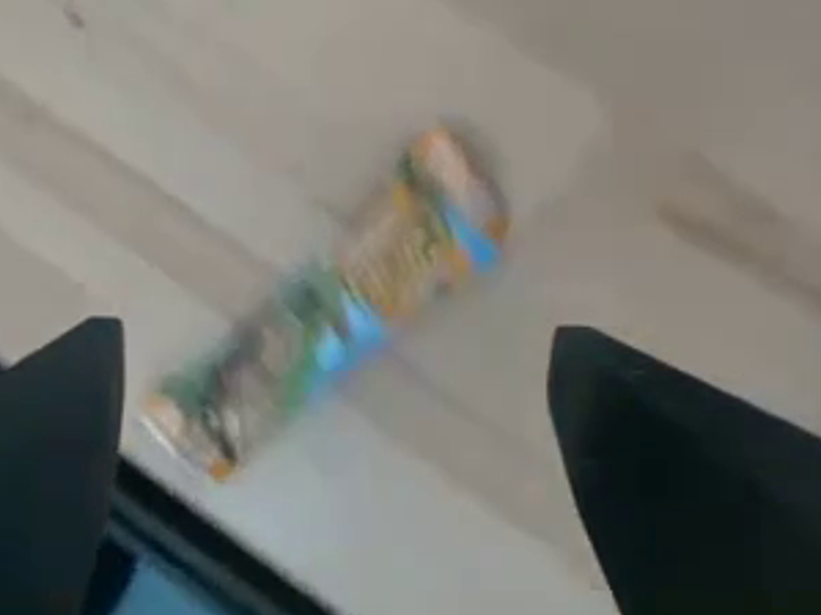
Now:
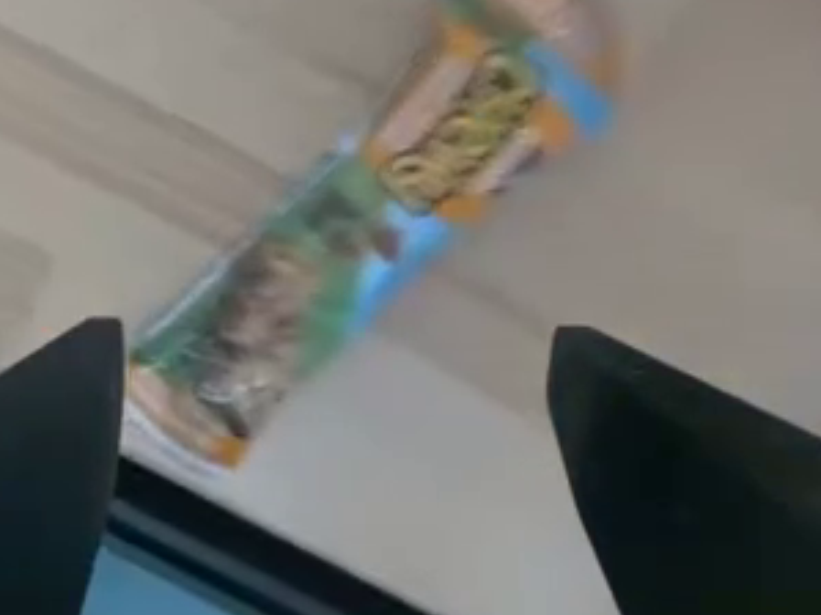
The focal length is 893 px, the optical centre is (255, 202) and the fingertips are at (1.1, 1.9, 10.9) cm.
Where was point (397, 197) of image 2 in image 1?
[353, 298]
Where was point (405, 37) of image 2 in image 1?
[368, 191]
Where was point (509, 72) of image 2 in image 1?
[430, 221]
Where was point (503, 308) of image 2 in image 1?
[426, 388]
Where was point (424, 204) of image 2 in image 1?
[370, 305]
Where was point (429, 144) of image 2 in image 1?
[376, 263]
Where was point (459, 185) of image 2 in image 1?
[394, 294]
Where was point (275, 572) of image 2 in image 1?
[236, 570]
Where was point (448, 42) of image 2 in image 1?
[395, 198]
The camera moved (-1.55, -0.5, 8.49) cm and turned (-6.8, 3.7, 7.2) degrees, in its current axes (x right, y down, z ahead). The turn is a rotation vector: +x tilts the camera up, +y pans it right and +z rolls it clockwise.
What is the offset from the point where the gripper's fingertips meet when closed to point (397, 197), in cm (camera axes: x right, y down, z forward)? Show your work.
In image 1: (353, 298)
Lens distortion: small
Corrected for the turn = (353, 298) rotated by (6.8, -3.7, -7.2) degrees = (299, 182)
Shift in x = 299 - 397 = -98 px
Pixels from centre = 299 - 255 = 44 px
Depth = (focal length * move right - pixels from centre * move ahead) / shift = (893 * (-1.55) - 44 * 8.49) / (-98) = (-1384.15 - 373.56) / (-98) = -1757.71 / (-98) = 17.9 cm
Right of the camera = (x - centre x) * depth / focal length = (397 - 255) * 17.9 / 893 = 2.8 cm
Down from the camera = (y - centre y) * depth / focal length = (197 - 202) * 17.9 / 893 = -0.1 cm
From the fingertips = (right, down, depth) - fingertips = (2.8, -0.1, 17.9) - (1.1, 1.9, 10.9) = (1.7, -2.0, 7.0) cm
Between the fingers? no
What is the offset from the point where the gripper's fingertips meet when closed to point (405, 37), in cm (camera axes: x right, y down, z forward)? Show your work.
In image 1: (368, 191)
Lens distortion: small
Corrected for the turn = (368, 191) rotated by (6.8, -3.7, -7.2) degrees = (302, 74)
Shift in x = 302 - 405 = -103 px
Pixels from centre = 302 - 255 = 47 px
Depth = (focal length * move right - pixels from centre * move ahead) / shift = (893 * (-1.55) - 47 * 8.49) / (-103) = (-1384.15 - 399.03) / (-103) = -1783.18 / (-103) = 17.3 cm
Right of the camera = (x - centre x) * depth / focal length = (405 - 255) * 17.3 / 893 = 2.9 cm
Down from the camera = (y - centre y) * depth / focal length = (37 - 202) * 17.3 / 893 = -3.2 cm
From the fingertips = (right, down, depth) - fingertips = (2.9, -3.2, 17.3) - (1.1, 1.9, 10.9) = (1.8, -5.1, 6.4) cm
Between the fingers? no
